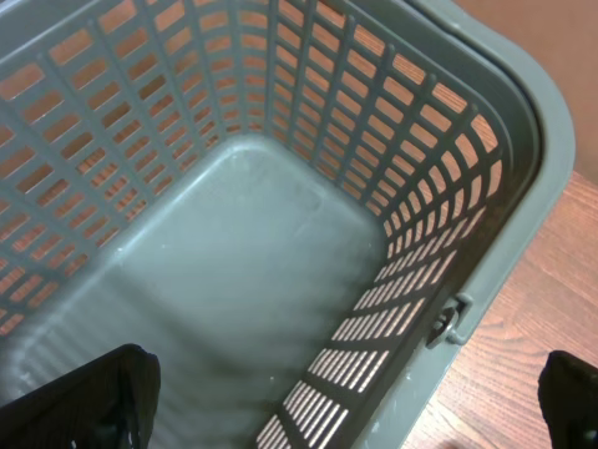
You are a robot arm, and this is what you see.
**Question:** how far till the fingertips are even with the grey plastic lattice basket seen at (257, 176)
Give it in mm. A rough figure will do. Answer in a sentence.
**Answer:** I'd say 371 millimetres.

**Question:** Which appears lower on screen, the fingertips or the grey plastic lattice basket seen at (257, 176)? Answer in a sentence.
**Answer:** The fingertips are lower in the 2D image.

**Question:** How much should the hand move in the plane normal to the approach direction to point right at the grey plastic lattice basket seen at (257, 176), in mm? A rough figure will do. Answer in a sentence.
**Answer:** It's 101 millimetres to the left and 82 millimetres down in the gripper's frame.

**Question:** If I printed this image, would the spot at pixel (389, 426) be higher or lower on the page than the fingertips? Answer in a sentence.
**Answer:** In the image, the spot at pixel (389, 426) appears lower than the fingertips.

